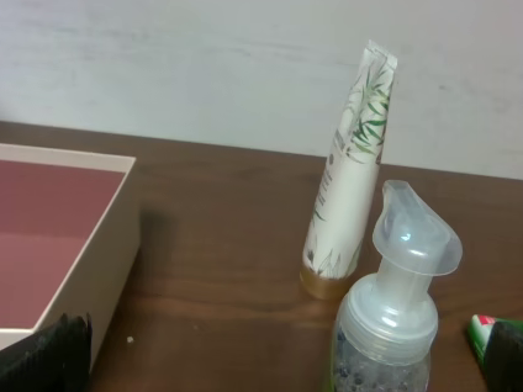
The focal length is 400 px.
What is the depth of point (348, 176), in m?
0.292
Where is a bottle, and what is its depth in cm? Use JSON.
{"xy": [386, 317], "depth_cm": 16.6}
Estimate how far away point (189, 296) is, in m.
0.335
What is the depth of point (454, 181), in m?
0.619
